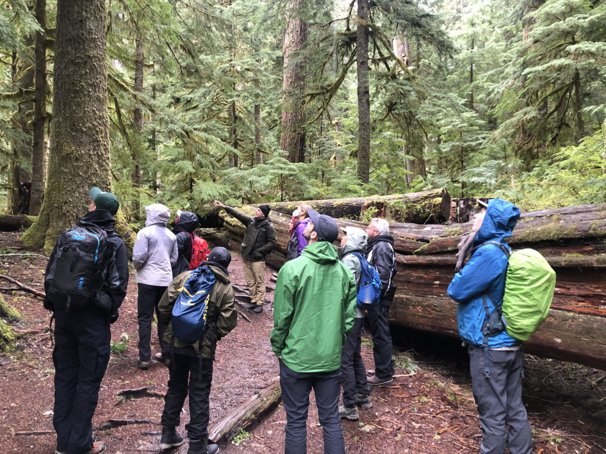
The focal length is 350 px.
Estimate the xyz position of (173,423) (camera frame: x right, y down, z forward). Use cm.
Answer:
(-126, 192, 338)

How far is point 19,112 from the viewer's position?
12.6 m

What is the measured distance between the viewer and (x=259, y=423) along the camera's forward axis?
406cm

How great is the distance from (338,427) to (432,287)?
304 centimetres

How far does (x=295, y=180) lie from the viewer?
41.9ft

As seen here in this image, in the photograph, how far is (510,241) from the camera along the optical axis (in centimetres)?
464

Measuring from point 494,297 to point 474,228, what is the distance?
78 centimetres

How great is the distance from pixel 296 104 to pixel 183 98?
5853mm

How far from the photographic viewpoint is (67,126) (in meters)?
7.20

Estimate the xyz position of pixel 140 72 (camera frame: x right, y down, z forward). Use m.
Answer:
(-6.23, -5.95, 13.34)

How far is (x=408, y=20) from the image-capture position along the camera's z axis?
1220cm

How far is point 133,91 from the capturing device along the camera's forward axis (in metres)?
10.3

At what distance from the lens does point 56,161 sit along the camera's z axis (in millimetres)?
7191

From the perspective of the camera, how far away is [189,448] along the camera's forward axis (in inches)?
128

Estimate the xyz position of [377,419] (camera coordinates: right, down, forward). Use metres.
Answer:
(0.92, 2.39, 4.30)

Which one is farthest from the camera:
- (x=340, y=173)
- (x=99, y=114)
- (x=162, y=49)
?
(x=340, y=173)

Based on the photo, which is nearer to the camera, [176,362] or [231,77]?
[176,362]

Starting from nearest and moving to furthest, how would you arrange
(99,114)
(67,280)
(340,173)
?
(67,280)
(99,114)
(340,173)

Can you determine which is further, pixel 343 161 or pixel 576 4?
pixel 343 161

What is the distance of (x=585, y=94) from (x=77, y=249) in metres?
16.1

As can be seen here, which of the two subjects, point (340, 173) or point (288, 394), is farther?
point (340, 173)

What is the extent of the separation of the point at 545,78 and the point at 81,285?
14.6 m

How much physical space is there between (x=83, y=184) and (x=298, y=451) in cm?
683
